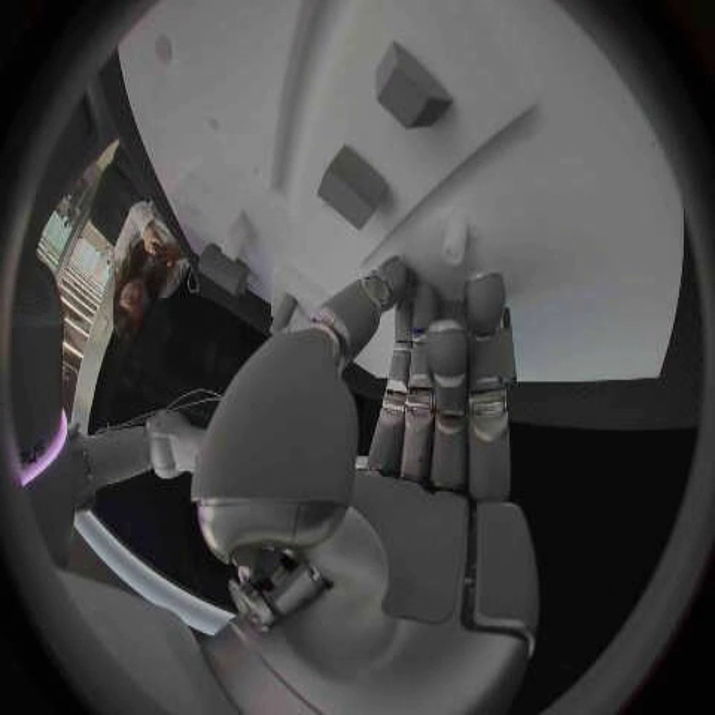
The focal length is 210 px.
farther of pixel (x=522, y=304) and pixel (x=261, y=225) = Pixel (x=261, y=225).
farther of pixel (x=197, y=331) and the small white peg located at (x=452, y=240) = Pixel (x=197, y=331).
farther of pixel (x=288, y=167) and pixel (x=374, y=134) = Pixel (x=288, y=167).
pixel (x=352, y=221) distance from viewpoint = 0.070 m.
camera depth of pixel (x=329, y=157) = 0.067 m.
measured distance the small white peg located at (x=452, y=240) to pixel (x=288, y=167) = 0.089 m.
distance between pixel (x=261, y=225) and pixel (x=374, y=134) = 0.119 m.
